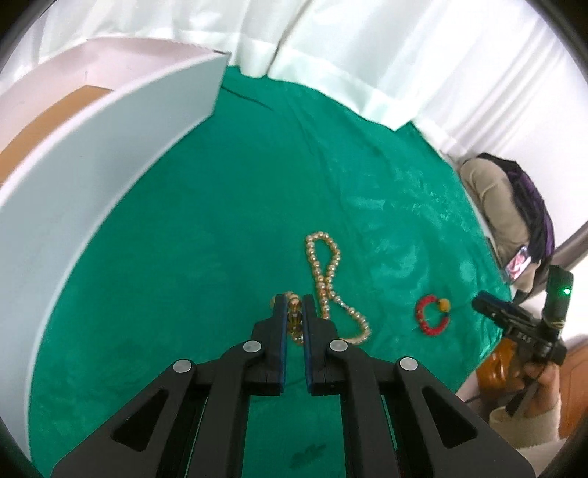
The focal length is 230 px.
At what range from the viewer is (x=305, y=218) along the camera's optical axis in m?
0.231

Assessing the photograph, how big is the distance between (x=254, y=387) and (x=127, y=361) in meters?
0.107

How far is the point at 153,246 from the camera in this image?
6.02 inches

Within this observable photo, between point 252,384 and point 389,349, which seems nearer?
point 252,384

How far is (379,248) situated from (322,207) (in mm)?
82

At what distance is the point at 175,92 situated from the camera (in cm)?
15.7

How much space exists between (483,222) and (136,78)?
946 millimetres

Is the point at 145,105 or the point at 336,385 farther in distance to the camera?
the point at 145,105

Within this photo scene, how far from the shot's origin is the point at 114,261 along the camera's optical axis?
0.132 metres

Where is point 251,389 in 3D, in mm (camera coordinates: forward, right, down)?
(62, -13, 48)

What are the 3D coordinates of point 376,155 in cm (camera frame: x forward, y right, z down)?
(38.8, 16.3, -16.8)

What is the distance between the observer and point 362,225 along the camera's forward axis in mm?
262

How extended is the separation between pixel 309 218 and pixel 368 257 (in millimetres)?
76

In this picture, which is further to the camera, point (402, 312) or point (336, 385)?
point (402, 312)

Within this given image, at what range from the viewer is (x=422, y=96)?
489 mm

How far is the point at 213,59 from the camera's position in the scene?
17.6 cm

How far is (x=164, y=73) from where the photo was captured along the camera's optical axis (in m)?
0.123

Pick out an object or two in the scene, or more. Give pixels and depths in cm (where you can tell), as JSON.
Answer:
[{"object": "gold-pearl necklace", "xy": [323, 279]}, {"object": "green cloth", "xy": [221, 184], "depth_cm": 21.2}, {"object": "bracelet", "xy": [430, 313]}, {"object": "tall white box", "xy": [110, 166], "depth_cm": 12.6}]
